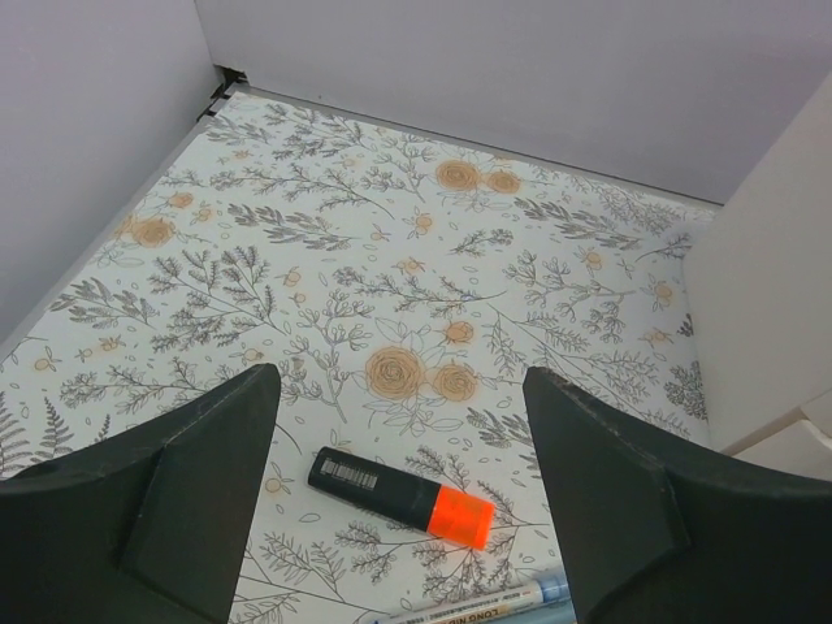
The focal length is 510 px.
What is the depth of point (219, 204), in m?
0.41
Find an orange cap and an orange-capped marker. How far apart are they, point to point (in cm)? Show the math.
Orange cap: pixel (460, 519), depth ≈ 27.7 cm
Orange-capped marker: pixel (414, 501), depth ≈ 28.1 cm
Gap in the image plane ≈ 2.7 cm
Depth gap = 28.1 - 27.7 = 0.4 cm
Straight-line distance = √(gap in the image plane² + depth gap²) = √(2.7² + 0.4²) = 2.7 cm
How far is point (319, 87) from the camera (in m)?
0.51
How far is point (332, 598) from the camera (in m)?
0.27
